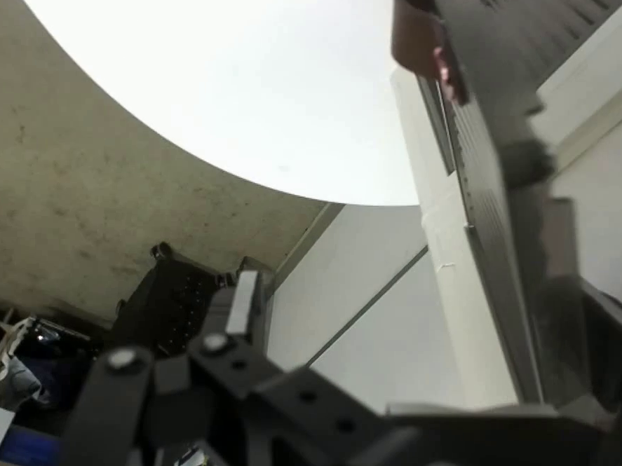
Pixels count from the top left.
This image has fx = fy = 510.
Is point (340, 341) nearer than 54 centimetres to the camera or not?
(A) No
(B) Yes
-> (A)
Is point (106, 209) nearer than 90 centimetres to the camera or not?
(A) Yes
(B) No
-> (B)
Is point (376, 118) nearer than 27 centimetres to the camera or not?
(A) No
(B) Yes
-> (A)
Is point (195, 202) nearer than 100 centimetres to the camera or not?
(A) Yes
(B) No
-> (B)
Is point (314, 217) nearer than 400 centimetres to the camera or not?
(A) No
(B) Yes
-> (B)
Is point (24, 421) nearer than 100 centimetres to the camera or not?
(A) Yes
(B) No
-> (B)
